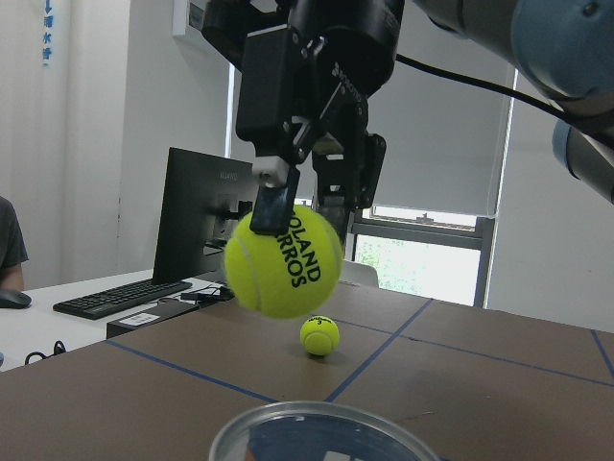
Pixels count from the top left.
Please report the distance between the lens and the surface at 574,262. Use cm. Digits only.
212.4
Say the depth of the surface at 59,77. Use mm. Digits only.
2293
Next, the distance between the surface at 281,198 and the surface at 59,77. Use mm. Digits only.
2512
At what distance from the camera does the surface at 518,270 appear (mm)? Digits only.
2228
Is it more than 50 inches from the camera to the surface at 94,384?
no
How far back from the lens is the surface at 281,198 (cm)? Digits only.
26.6
